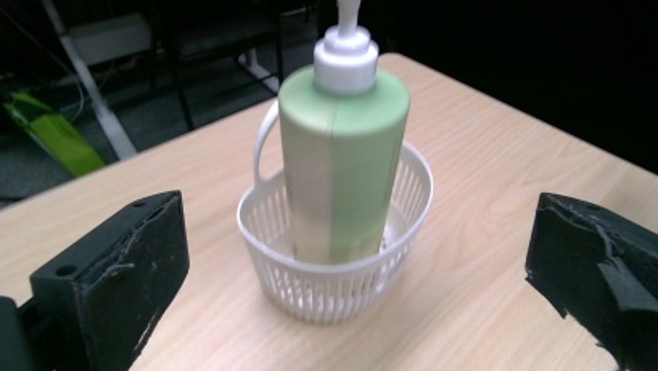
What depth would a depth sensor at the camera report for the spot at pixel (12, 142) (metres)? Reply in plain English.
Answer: 1.44 m, roughly.
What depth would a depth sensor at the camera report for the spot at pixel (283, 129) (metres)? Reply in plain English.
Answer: 0.21 m, roughly.
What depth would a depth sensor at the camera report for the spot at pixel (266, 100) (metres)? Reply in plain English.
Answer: 1.68 m, roughly.
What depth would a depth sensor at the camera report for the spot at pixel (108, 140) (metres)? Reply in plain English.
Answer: 1.46 m, roughly.
